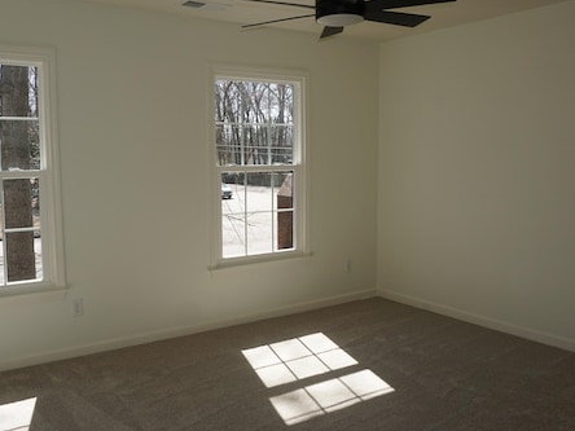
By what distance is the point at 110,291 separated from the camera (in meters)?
4.10

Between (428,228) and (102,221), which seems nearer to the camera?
(102,221)

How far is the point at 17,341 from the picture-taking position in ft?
12.2

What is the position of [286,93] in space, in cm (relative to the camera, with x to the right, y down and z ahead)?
(-1, -113, 507)

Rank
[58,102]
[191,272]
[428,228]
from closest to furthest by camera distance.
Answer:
[58,102] < [191,272] < [428,228]

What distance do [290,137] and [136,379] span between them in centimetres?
259

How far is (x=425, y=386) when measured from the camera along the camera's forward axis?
363cm

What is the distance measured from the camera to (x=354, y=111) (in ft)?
17.9

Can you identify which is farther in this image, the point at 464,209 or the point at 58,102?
the point at 464,209

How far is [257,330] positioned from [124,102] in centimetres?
216

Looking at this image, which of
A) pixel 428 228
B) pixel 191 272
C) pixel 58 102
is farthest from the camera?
pixel 428 228

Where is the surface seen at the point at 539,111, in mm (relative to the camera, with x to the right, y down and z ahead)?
(1937, -804, 4417)

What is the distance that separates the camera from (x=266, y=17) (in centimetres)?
441

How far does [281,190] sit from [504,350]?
225cm

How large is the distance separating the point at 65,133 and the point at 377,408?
2768 millimetres

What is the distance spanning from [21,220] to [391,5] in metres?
2.82

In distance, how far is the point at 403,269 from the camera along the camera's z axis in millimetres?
5604

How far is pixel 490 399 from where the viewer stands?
347 cm

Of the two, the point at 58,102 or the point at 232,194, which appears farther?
the point at 232,194

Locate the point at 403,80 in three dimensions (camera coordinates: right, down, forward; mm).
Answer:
(1114, -1307, 5410)

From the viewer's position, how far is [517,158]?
459 centimetres

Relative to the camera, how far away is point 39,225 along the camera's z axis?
382cm

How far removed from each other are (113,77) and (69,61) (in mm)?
332
